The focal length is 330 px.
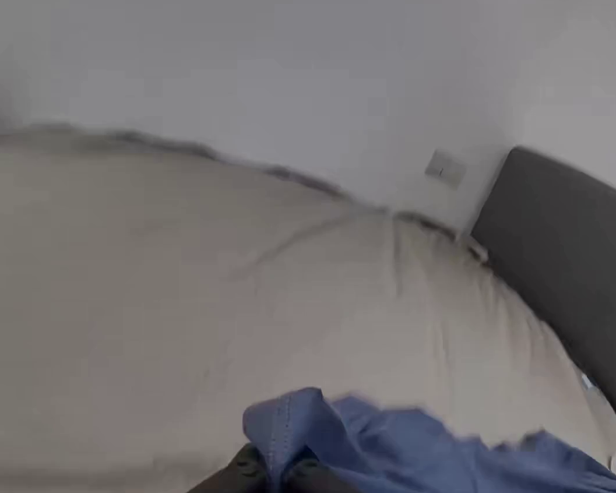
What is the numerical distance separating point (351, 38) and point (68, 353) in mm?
1238

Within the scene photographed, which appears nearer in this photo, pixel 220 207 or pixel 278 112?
pixel 220 207

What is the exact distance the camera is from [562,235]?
36.76 inches

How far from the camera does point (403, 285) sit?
29.01 inches

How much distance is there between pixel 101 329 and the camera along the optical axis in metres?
0.32

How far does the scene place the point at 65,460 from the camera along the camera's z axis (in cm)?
17.8

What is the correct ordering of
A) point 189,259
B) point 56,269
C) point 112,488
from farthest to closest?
point 189,259
point 56,269
point 112,488

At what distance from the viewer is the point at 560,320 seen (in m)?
0.85

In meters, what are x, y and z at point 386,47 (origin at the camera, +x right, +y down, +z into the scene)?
(0.298, -0.741, 1.085)

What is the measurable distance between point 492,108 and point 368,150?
58.9 cm

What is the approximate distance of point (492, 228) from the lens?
1.29m

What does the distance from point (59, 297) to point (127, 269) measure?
11.6cm

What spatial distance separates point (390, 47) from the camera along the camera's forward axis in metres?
1.08

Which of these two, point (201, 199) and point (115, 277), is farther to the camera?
point (201, 199)

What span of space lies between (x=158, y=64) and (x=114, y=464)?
1.23 meters

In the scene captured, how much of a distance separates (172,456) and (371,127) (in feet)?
4.03

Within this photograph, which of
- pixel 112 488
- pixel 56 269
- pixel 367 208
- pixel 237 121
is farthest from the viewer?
pixel 367 208

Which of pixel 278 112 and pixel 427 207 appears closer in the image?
pixel 278 112

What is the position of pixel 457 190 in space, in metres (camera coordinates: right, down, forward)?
(0.647, -0.258, 1.360)

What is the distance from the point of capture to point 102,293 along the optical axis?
0.37 metres

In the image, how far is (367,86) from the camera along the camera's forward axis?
114.7 centimetres

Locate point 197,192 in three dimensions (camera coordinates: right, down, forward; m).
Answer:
(-0.275, -0.145, 0.809)

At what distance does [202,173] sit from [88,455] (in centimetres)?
87.9
